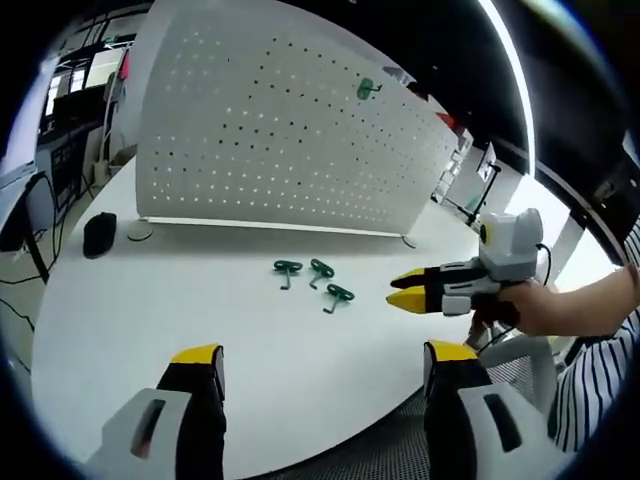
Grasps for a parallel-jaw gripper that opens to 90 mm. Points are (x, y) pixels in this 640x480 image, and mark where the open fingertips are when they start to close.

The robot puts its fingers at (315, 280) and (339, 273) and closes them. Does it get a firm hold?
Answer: Yes

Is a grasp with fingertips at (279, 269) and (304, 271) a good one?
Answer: No

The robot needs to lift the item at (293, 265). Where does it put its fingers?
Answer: [[280, 257], [301, 284]]

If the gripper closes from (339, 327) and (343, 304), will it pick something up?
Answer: No

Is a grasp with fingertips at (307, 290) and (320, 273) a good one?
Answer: No

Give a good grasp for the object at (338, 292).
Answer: [[326, 302], [338, 284]]

